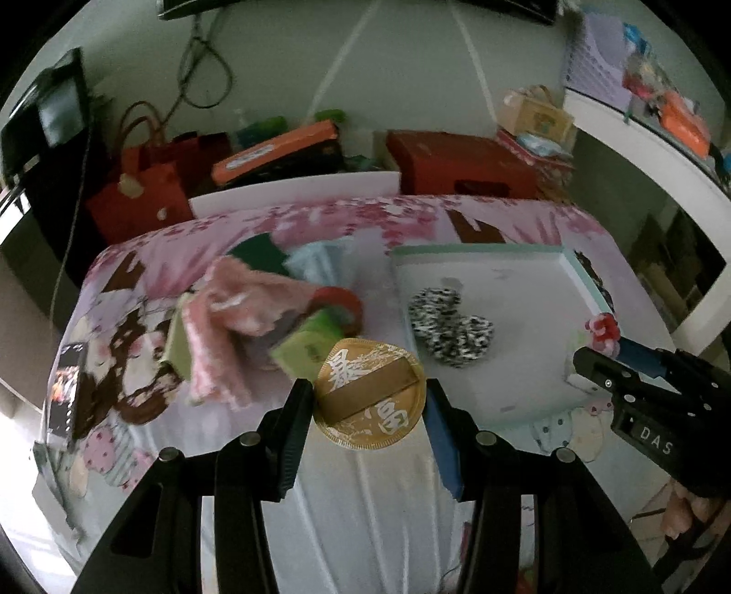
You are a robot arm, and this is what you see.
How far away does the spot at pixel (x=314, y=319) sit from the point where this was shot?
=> Approximately 24.8 cm.
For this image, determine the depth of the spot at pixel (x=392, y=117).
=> Roughly 62.5 cm.
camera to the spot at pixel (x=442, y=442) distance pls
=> Roughly 8.3 cm.
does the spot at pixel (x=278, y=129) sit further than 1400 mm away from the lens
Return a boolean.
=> false
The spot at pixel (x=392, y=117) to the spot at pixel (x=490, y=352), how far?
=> Roughly 67.5 cm.
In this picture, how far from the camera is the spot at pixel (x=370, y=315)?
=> Maybe 30.8 cm.
